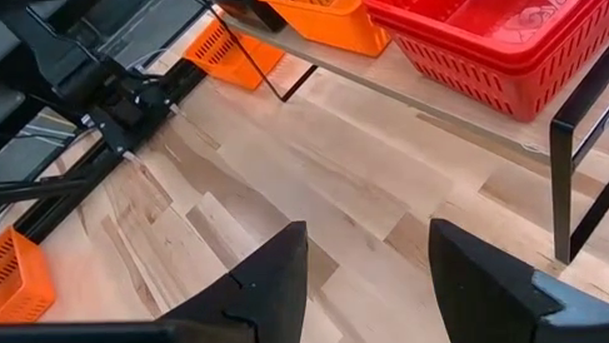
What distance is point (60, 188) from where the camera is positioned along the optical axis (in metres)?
0.68

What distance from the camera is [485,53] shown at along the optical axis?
0.18 metres

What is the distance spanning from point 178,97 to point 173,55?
0.492 ft

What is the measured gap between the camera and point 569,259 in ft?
1.00

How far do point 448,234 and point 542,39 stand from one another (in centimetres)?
12.3

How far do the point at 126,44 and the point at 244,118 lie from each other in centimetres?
304.8

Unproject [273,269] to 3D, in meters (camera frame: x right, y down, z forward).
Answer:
(-0.006, 0.018, 0.076)

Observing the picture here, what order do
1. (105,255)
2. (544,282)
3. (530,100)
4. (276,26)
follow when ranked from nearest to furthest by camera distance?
(544,282), (530,100), (276,26), (105,255)

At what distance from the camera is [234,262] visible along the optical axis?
0.48 meters

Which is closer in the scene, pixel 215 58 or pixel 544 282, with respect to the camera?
pixel 544 282

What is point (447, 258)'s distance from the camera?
90mm

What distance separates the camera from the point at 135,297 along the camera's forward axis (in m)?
0.53

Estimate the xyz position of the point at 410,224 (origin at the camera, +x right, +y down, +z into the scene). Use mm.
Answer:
(105, 52, 396)

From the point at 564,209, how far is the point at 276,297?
0.24m

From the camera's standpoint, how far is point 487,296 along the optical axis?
7.2cm

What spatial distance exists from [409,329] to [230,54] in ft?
1.85

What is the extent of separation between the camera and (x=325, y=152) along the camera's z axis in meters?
0.50

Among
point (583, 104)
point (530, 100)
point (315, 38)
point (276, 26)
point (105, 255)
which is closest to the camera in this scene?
point (583, 104)

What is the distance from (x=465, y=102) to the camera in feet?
0.83

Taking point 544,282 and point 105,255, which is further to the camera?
point 105,255

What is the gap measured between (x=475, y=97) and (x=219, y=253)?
35.7cm

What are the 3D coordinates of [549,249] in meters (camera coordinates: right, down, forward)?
(0.203, 0.065, 0.322)
